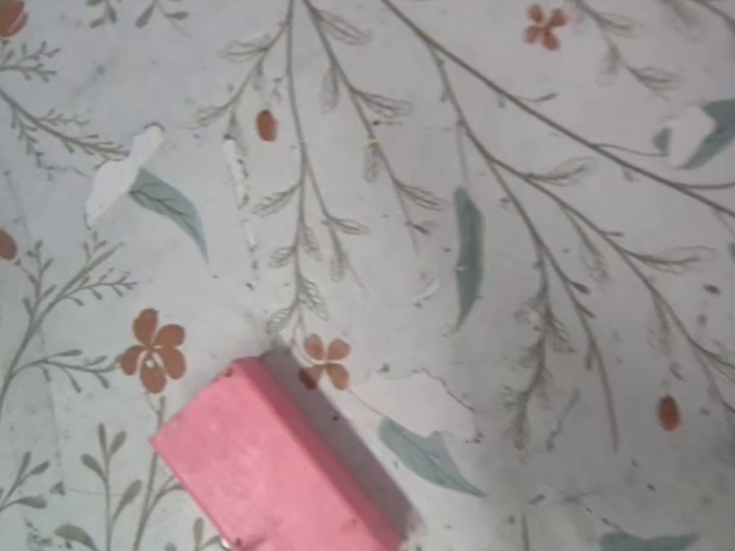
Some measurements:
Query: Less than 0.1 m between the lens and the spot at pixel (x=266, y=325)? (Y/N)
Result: N
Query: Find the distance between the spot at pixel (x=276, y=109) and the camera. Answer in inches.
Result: Roughly 6.9 in from the viewpoint.
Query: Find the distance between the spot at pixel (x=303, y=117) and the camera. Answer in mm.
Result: Estimated at 174 mm.
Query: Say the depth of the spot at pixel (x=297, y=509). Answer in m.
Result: I'd say 0.149 m.
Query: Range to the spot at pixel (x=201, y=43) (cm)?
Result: About 18.1 cm.
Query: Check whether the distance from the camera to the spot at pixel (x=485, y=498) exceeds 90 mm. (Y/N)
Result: Y
